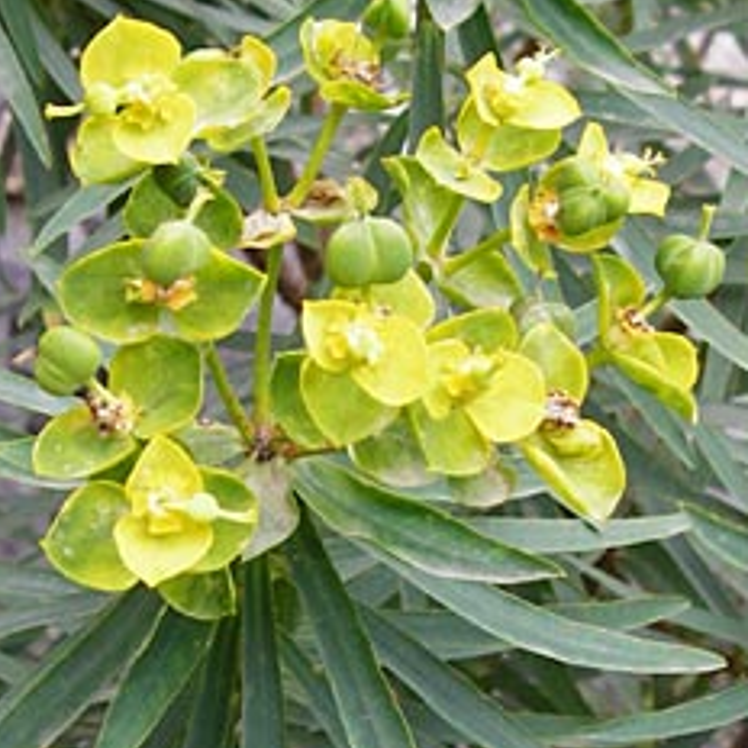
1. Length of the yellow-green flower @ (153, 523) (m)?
0.017
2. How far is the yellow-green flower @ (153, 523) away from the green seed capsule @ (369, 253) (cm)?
2.8
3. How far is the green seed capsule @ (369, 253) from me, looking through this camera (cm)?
28.7
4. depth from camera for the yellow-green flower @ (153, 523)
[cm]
28.6
